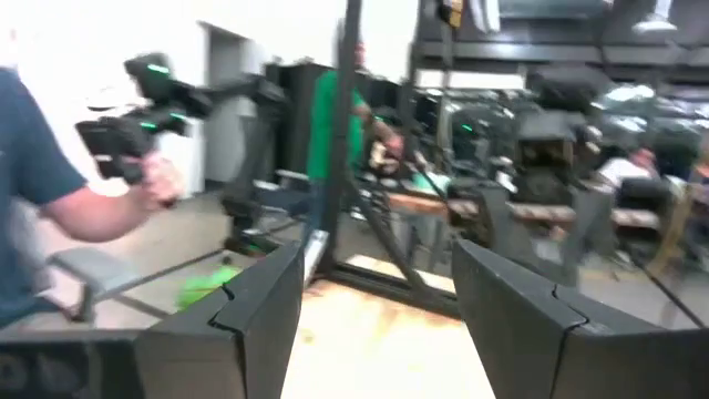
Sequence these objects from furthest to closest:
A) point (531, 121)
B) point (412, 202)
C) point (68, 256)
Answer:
point (412, 202), point (68, 256), point (531, 121)

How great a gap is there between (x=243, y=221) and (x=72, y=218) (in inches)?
13.10

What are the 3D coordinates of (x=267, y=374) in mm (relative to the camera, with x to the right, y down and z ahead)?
(-18, 36, 74)

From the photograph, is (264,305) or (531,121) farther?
(531,121)

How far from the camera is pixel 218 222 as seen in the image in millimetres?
3933

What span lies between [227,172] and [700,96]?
226.72 inches

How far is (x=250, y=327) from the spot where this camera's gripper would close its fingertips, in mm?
54

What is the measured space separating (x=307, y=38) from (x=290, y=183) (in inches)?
96.49

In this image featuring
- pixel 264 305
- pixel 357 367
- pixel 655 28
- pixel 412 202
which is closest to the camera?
pixel 264 305

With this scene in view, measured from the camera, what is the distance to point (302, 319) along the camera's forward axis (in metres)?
0.630

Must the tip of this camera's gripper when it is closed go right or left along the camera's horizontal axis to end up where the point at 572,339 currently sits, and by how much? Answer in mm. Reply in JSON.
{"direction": "right", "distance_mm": 25}

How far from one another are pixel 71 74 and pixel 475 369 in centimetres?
377.9

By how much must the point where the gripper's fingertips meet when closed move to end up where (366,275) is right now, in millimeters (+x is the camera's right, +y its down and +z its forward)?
(19, 157, 697)

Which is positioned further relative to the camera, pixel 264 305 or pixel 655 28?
pixel 655 28

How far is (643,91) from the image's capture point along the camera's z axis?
4.202 meters

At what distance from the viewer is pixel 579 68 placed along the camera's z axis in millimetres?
357

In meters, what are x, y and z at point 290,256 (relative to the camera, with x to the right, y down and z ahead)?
(-0.016, 0.015, 0.092)

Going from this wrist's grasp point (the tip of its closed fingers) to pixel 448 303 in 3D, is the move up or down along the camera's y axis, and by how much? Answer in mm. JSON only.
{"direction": "down", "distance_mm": 189}

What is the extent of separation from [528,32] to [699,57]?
1.797 meters

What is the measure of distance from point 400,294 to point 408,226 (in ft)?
3.702

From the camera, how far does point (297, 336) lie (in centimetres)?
58.0

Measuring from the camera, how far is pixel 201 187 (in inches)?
191.07

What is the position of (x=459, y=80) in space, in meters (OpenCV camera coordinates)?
(1.458, -1.600, 4.924)

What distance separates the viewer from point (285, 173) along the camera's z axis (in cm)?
310.1

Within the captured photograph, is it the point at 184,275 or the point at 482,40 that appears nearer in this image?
the point at 184,275

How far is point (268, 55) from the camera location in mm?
4706

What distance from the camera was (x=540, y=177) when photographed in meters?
0.332
